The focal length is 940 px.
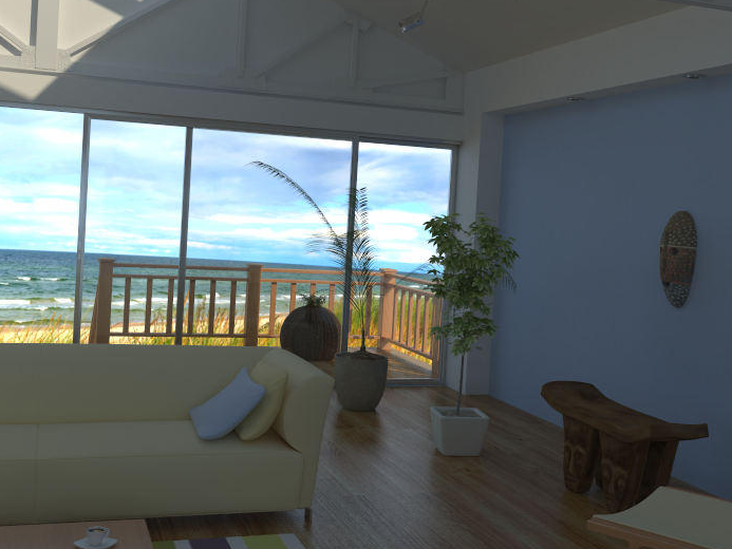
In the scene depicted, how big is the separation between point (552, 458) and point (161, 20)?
4.11 m

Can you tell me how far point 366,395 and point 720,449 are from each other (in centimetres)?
242

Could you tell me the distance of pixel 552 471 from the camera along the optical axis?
5.21 metres

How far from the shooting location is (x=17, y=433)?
399cm

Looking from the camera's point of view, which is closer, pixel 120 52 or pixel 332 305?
pixel 120 52

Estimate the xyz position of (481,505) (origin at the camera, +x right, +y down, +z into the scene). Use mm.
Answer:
(550, 1101, 4519)

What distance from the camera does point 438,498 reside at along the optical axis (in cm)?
459

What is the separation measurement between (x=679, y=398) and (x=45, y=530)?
11.3 feet

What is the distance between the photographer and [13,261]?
502 inches

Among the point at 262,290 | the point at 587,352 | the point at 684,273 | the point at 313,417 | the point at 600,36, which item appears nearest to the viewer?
the point at 313,417

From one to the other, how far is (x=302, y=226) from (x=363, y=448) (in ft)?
7.39

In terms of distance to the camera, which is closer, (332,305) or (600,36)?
(600,36)

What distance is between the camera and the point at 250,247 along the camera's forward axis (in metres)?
7.09

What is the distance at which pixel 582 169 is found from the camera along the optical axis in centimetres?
619

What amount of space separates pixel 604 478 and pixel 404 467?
1100mm

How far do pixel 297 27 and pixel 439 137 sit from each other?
141cm

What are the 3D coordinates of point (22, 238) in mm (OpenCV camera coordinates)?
(-4674, -498, 12764)

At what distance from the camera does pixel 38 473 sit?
12.1 feet

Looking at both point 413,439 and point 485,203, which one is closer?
point 413,439

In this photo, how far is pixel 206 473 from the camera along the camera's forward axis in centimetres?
390

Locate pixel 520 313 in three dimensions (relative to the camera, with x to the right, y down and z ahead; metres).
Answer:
(1.14, 0.28, 6.96)

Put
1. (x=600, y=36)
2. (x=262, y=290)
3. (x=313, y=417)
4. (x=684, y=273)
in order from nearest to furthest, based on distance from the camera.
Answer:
(x=313, y=417) → (x=684, y=273) → (x=600, y=36) → (x=262, y=290)

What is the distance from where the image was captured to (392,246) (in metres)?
7.51
